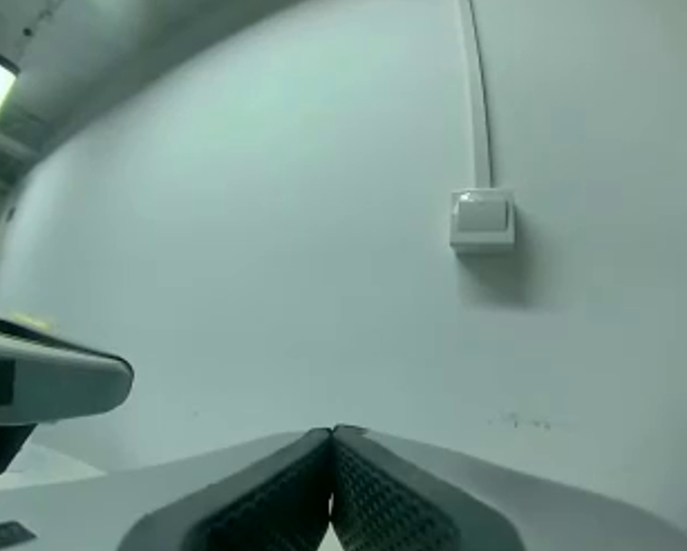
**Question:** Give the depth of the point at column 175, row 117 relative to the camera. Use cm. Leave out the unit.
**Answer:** 103.0

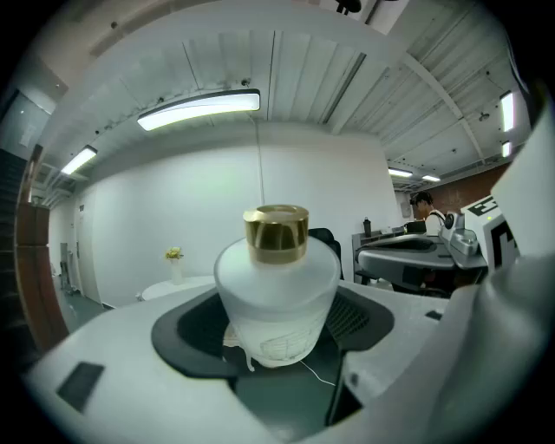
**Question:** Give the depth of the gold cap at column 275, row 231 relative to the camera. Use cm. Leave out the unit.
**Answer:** 7.1

